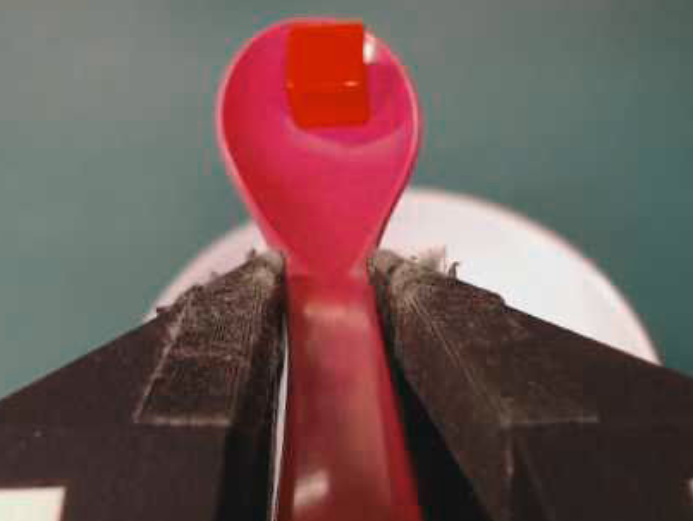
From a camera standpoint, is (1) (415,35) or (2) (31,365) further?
(1) (415,35)

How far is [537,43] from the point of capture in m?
0.494

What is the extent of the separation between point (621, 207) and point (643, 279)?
0.035m

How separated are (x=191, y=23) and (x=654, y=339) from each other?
0.832ft

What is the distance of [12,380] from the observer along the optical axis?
1.311 feet

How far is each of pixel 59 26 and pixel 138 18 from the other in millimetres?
38

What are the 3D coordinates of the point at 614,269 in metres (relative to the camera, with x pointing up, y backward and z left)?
(-0.003, -0.418, -0.098)

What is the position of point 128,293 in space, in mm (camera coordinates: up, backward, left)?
(-12, -421, 83)

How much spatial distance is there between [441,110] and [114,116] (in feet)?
0.460

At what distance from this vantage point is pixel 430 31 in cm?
50.2

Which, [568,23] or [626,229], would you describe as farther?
[568,23]

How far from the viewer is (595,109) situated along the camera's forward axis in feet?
1.536

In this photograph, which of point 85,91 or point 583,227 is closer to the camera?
point 583,227

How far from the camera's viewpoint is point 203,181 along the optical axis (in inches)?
17.86

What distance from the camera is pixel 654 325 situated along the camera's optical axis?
0.402m

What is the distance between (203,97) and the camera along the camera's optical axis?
0.484 metres

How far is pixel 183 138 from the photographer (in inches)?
18.47
